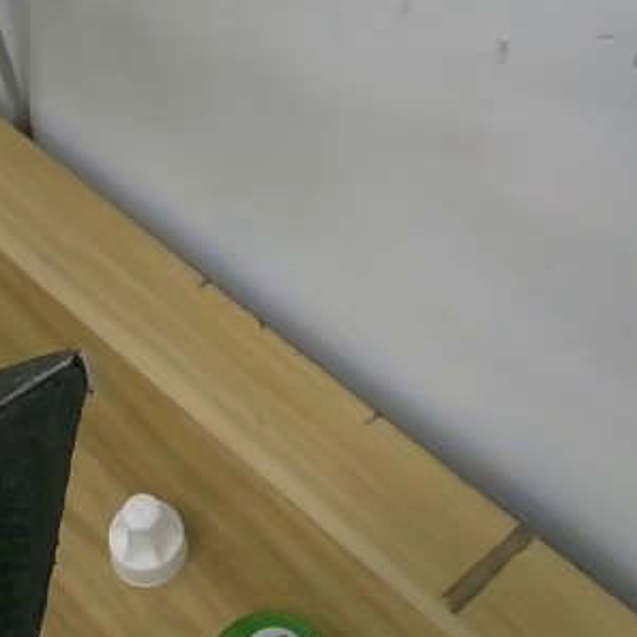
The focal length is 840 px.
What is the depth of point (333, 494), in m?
0.319
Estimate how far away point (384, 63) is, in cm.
26.8
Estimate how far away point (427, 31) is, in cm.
25.0
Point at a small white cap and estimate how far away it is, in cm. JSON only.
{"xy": [144, 532], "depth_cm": 28.1}
